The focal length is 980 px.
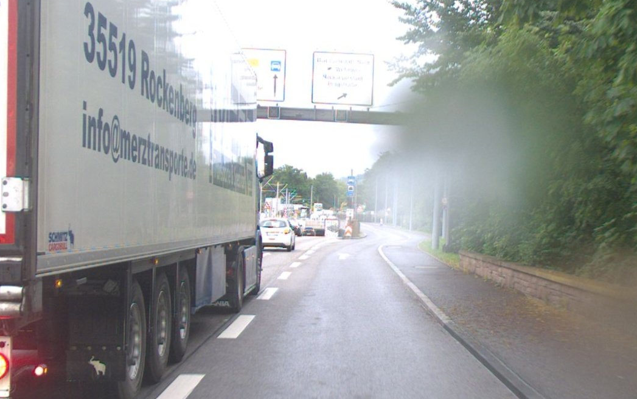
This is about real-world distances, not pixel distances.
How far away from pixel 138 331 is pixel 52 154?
12.1ft

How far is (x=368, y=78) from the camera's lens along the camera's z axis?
41.7 meters

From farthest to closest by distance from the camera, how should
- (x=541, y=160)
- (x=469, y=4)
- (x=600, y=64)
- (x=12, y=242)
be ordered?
(x=469, y=4), (x=541, y=160), (x=600, y=64), (x=12, y=242)

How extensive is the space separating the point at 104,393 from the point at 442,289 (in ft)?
47.7

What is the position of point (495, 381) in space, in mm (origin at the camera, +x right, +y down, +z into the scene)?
(1714, 1670, 9409)

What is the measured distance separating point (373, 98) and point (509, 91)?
21968 millimetres

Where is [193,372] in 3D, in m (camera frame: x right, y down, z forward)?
(-1.23, 1.62, 9.71)

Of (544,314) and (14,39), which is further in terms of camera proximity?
(544,314)

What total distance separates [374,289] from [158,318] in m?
12.8

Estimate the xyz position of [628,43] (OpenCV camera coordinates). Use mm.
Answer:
(4526, -2170, 14218)

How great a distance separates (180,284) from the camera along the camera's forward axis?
10.1 meters

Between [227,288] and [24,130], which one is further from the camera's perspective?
[227,288]

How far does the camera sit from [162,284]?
30.3 ft

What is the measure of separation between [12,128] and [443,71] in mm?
25480

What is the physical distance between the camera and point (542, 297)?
56.7 ft

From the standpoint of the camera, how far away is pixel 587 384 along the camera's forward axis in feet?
28.7

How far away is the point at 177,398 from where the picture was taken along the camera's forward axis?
8.40 meters

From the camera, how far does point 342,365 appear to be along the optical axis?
10202 mm

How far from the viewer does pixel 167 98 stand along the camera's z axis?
28.1 ft

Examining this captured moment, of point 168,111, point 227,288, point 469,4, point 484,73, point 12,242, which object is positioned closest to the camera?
point 12,242

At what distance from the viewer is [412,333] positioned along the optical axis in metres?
13.4

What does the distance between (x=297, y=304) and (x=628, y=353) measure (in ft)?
26.2
